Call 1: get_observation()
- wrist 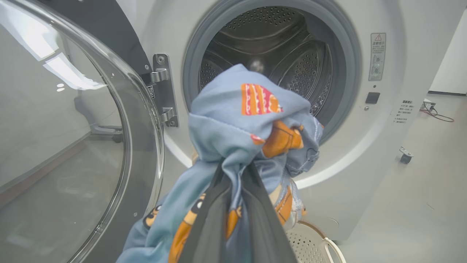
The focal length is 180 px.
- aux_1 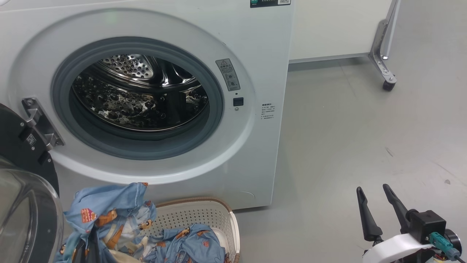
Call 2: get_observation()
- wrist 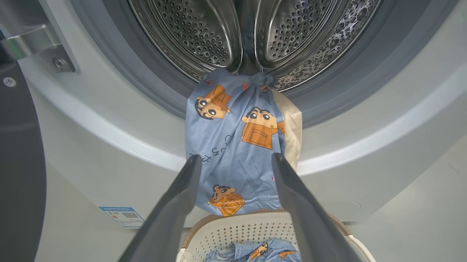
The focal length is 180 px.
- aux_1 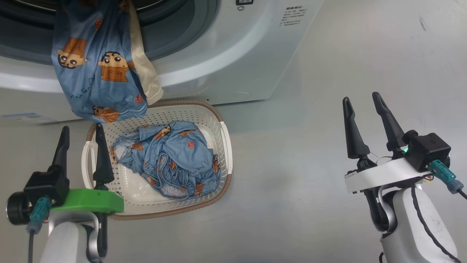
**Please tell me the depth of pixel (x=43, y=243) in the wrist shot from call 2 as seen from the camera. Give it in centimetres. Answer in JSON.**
{"estimate_cm": 33.1}

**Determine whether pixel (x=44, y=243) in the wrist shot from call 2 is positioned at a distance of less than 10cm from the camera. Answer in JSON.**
{"estimate": false}

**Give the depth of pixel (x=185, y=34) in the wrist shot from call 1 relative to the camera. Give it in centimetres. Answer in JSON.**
{"estimate_cm": 26.5}

